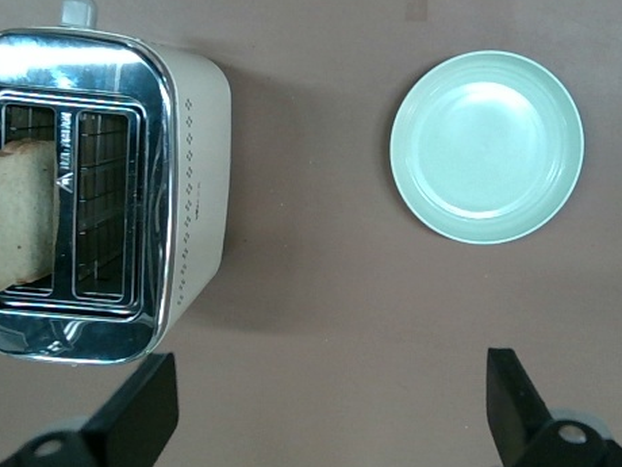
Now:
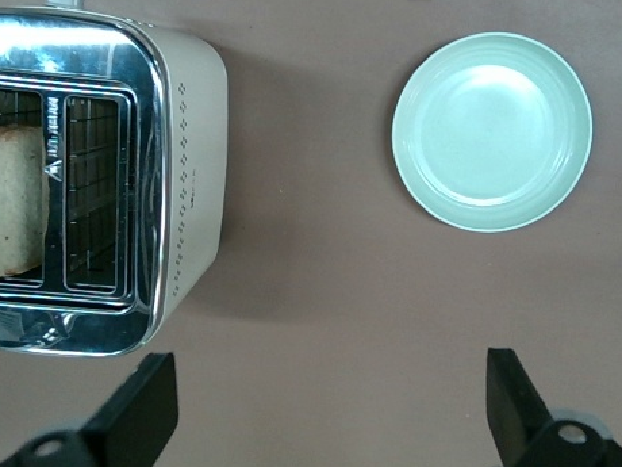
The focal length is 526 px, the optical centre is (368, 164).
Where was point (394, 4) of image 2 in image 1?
[391, 24]
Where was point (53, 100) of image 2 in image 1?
[66, 115]
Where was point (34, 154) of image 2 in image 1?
[46, 167]
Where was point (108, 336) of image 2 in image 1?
[114, 343]
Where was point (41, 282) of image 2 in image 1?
[50, 290]
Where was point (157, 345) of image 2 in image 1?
[160, 351]
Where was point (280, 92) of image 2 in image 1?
[282, 109]
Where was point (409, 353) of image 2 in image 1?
[407, 365]
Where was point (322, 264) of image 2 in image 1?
[322, 276]
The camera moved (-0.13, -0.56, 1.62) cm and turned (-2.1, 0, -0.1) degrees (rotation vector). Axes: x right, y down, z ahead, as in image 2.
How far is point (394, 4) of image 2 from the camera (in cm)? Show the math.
Same point in image 1: (391, 24)
Lens distortion: small
Corrected for the turn = (391, 24) rotated by (2.1, 0, 0.1) degrees = (392, 3)
Disparity in x = 392 - 394 = -2 px, too small to triangulate
Depth ≈ 51.8 cm
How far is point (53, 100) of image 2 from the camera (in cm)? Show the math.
Same point in image 1: (66, 115)
Lens distortion: small
Corrected for the turn = (66, 115) rotated by (2.1, 0, 0.1) degrees = (65, 95)
Disparity in x = 65 - 53 = 12 px
Pixels from centre = 65 - 368 = -303 px
Depth = (focal length * move right - pixels from centre * move ahead) / disparity = (526 * (-0.13) - (-303) * 1.62) / 12 = (-68.38 - (-490.86)) / 12 = 422.48 / 12 = 35.2 cm
